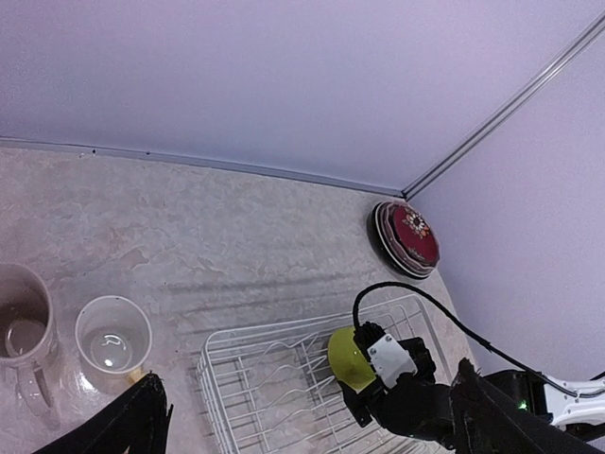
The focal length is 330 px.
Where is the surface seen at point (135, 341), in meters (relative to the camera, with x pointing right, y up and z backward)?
(-0.200, -0.136, -0.349)

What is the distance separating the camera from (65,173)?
43.0 centimetres

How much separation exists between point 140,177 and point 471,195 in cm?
85.5

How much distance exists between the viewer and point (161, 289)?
435mm

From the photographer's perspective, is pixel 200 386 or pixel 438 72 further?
pixel 438 72

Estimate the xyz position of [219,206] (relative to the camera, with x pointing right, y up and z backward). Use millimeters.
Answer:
(-148, 37, -579)

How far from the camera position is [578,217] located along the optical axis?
25.14 inches

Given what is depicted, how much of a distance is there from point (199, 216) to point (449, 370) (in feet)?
2.11

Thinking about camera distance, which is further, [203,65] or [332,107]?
[332,107]

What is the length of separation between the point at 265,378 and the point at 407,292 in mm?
421

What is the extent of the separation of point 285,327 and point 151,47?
47.3cm

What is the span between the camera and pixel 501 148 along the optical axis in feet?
2.67

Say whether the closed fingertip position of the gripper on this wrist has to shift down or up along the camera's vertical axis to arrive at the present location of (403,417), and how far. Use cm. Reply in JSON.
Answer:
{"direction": "down", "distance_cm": 13.1}

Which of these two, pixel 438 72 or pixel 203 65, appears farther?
pixel 438 72

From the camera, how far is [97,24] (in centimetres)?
32.7

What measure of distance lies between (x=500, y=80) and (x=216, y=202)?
735mm

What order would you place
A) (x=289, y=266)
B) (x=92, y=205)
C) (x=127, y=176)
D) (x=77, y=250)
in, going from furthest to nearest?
(x=289, y=266) > (x=127, y=176) > (x=92, y=205) > (x=77, y=250)

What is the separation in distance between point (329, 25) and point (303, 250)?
1.327ft

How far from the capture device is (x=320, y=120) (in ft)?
2.16

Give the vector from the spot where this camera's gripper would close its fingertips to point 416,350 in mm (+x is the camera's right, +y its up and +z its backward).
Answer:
(136, -98, -278)

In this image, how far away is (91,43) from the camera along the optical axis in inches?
13.66

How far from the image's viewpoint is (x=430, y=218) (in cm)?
100.2

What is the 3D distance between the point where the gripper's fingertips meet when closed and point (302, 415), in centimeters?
42.0

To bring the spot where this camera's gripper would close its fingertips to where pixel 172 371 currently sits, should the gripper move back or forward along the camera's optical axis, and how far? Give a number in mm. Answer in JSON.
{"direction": "forward", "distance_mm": 289}

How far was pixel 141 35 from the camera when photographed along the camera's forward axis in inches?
14.69

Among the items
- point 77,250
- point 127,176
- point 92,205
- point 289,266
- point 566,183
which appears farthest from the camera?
point 566,183

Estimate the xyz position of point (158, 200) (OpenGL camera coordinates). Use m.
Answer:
(-0.237, 0.045, -0.511)
